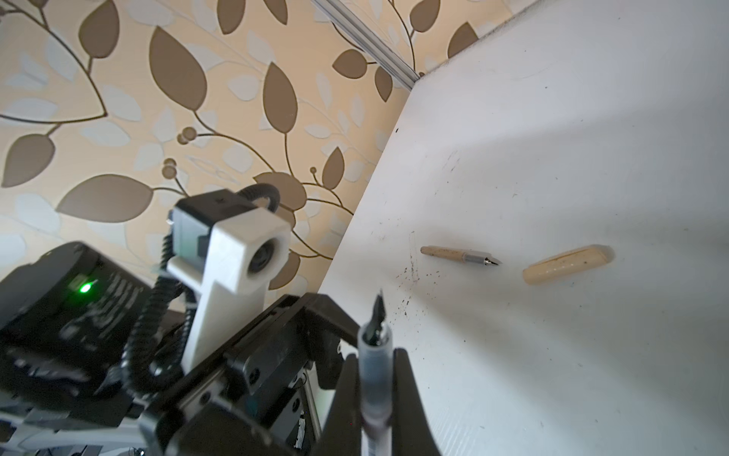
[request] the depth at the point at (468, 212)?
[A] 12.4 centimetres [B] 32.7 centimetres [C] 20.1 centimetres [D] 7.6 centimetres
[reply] B
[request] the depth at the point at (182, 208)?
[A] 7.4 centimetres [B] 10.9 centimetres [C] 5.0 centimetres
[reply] B
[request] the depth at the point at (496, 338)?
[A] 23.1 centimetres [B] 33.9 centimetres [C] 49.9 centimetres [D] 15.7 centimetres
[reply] A
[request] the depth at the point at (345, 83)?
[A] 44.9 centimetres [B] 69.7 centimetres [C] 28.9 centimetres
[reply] B
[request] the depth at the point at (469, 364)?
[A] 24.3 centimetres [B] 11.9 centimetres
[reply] A
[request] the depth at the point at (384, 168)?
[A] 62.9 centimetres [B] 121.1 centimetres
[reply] A
